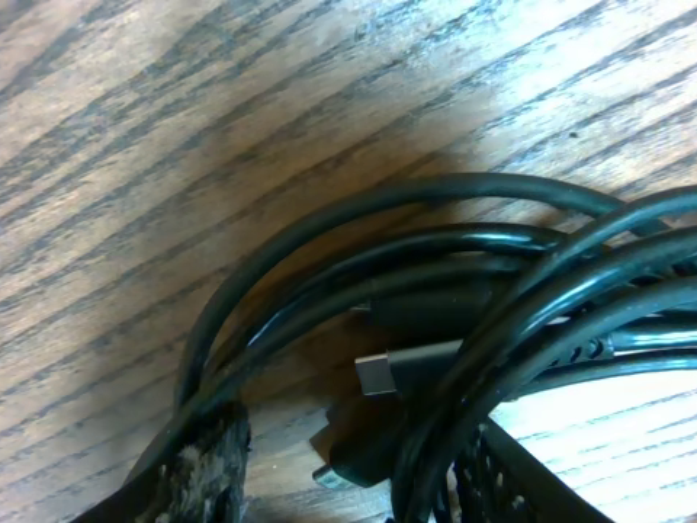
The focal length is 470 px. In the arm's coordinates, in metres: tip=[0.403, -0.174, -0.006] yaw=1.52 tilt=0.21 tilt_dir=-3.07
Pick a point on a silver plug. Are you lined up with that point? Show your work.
Silver plug: at (392, 369)
Spot straight below the gripper: (352, 429)
Error right in the image ≈ 0.007 m
Error up in the image ≈ 0.016 m
Image right, in the arm's axes = (cos(yaw), sin(yaw)) = (cos(1.52), sin(1.52)) = (0.051, 0.999)
Image up, in the arm's axes = (-sin(yaw), cos(yaw)) = (-0.999, 0.051)
Move = error right × image right + error up × image up = 0.007 × (0.051, 0.999) + 0.016 × (-0.999, 0.051) = (-0.016, 0.008) m
Goal = tip + move = (0.403, -0.174) + (-0.016, 0.008) = (0.387, -0.166) m
Length of the move = √((-0.016)² + 0.008²) = 0.018 m
Lined up (within 0.02 m)? 0.018 < 0.02, so yes
